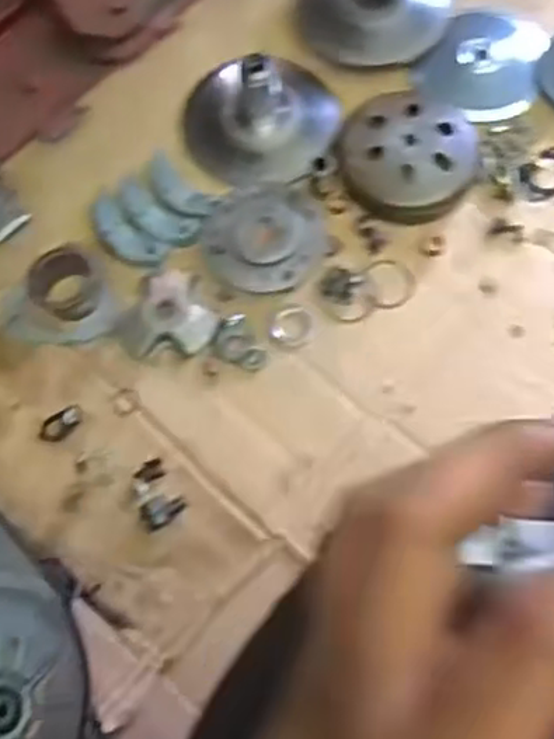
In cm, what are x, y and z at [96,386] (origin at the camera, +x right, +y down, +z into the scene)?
(-15.7, 1.3, 77.5)

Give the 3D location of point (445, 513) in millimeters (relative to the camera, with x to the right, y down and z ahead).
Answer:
(37, 32, 201)

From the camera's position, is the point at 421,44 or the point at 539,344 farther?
the point at 421,44

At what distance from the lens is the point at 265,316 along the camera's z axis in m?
0.786

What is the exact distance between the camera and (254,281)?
777mm

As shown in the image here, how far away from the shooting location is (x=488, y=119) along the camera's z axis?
87.0 centimetres

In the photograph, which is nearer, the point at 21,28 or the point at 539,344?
the point at 539,344

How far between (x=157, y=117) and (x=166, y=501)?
384 mm

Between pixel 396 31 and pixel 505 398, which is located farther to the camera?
pixel 396 31

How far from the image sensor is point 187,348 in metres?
0.779

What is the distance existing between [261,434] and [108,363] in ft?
0.490

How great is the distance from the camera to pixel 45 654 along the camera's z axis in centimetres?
70.1

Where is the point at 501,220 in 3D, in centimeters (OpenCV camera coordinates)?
(20.8, -13.8, 80.8)

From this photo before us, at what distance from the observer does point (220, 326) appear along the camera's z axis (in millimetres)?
783

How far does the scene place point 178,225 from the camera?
0.815 m

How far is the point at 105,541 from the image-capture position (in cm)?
73.8

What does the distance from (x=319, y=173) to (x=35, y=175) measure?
0.928ft

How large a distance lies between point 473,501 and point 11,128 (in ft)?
2.502

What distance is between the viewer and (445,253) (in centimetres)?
80.2

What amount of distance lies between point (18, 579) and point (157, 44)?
0.520m

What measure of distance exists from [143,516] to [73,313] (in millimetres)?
201
